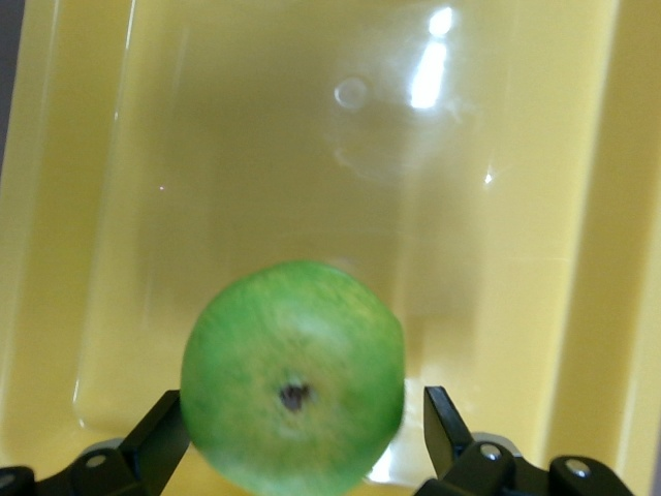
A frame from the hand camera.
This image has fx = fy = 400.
Measured sideways from the fingers, the position of the apple at pixel x=307, y=430 is 0.3 cm right.
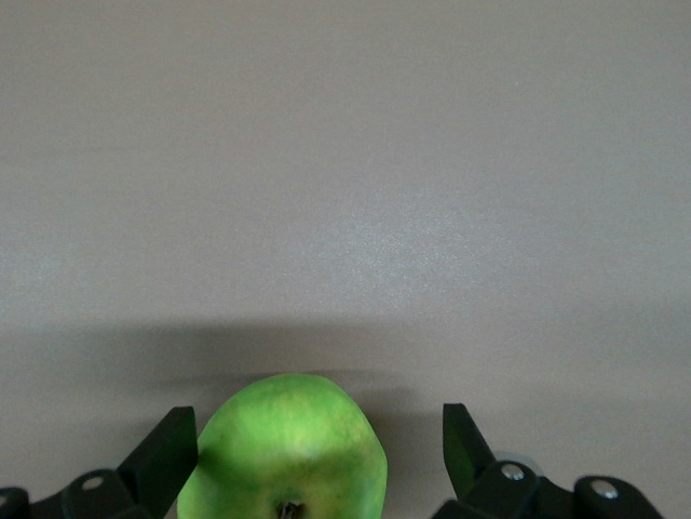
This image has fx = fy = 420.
Measured sideways from the fingers, the position of the apple at pixel x=285, y=449 is 1.1 cm left.
